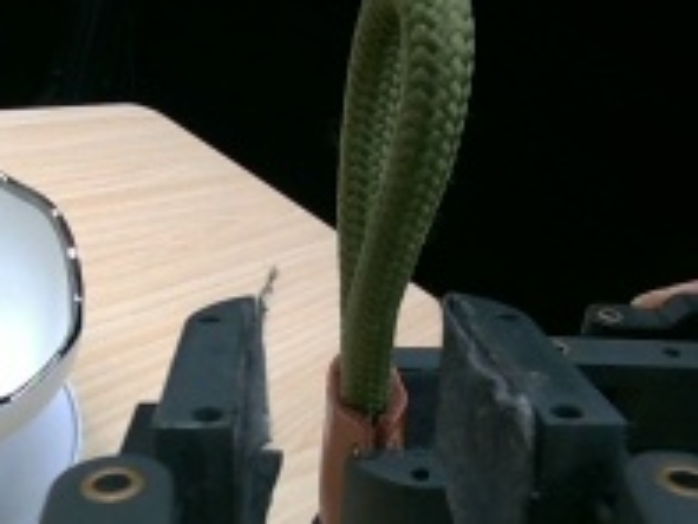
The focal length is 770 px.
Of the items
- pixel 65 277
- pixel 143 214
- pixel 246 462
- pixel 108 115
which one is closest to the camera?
pixel 246 462

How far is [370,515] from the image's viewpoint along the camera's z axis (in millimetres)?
118

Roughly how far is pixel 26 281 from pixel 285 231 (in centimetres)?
27.4

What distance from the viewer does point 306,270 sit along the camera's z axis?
0.509m

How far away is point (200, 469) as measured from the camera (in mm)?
74

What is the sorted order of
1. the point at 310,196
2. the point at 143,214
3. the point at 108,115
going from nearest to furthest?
the point at 143,214
the point at 108,115
the point at 310,196

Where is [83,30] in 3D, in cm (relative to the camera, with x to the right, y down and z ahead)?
(-47.8, -41.5, 135.8)

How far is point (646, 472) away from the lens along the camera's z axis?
0.235 ft

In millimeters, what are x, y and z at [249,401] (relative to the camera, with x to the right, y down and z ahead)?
(-11, 16, 85)

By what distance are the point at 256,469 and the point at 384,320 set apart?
27 millimetres

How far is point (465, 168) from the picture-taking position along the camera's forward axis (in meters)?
1.124

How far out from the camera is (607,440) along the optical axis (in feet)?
0.242

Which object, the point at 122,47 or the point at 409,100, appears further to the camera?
the point at 122,47

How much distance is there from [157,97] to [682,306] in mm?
1334

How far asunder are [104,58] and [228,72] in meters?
0.269

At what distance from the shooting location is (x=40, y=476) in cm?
27.0

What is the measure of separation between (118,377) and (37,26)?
47.04 inches

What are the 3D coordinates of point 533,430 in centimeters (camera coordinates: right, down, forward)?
(1.7, 1.6, 7.4)

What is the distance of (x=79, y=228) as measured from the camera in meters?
0.453

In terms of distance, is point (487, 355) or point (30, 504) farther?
point (30, 504)

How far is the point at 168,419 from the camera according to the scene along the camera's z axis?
0.074 meters

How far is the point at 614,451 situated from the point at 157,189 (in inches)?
19.17
